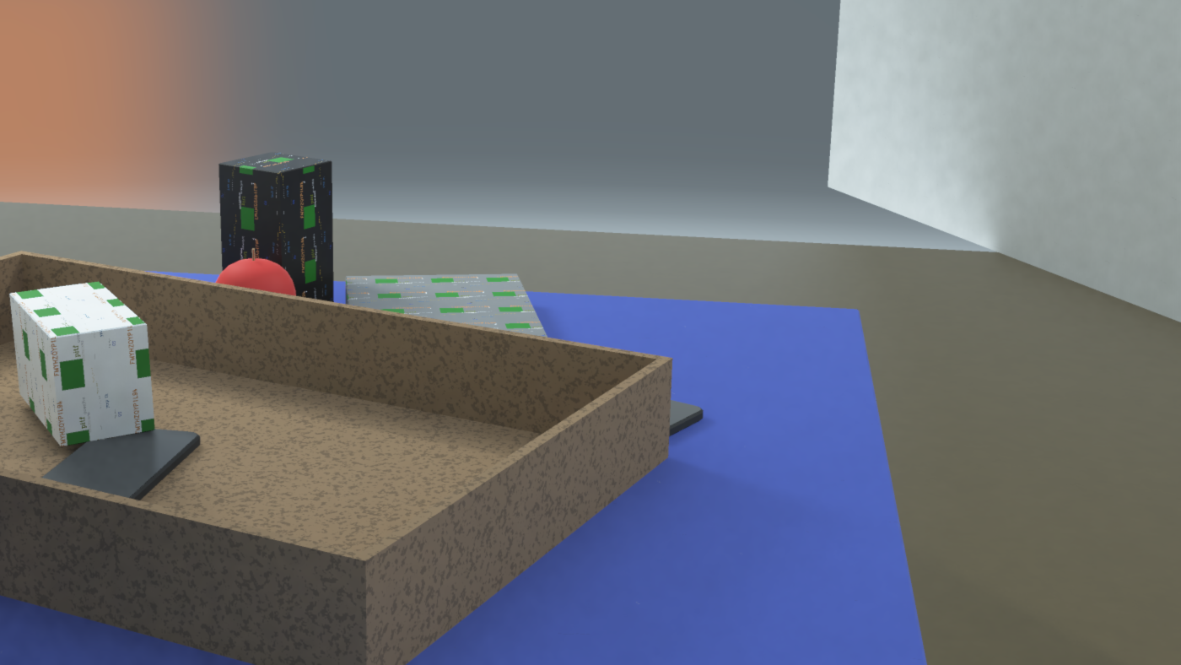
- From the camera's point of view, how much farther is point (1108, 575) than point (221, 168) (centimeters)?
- about 170 cm
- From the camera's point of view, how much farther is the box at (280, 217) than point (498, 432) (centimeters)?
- about 24 cm
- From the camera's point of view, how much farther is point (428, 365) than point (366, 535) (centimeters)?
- about 22 cm
